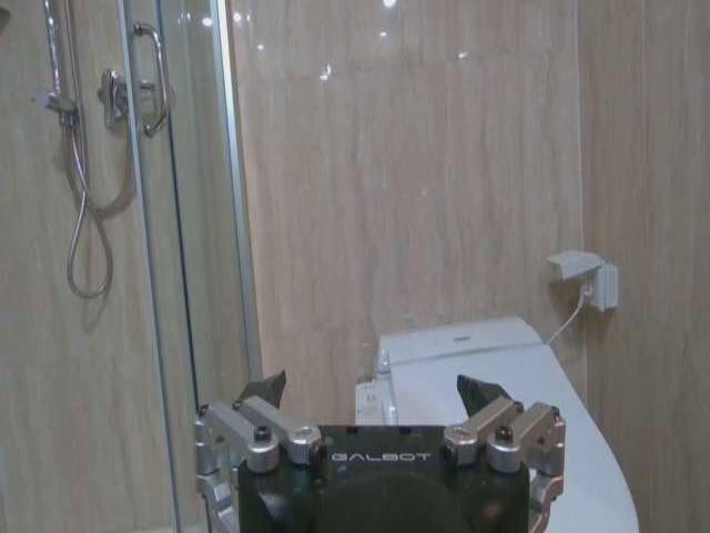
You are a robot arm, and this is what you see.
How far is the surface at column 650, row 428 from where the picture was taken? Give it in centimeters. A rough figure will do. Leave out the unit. 88
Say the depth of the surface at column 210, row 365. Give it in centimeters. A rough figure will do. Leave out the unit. 83
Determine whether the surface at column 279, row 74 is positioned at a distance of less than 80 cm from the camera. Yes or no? No
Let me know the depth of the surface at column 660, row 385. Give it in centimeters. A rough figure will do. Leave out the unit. 84
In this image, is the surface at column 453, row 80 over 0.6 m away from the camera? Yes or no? Yes
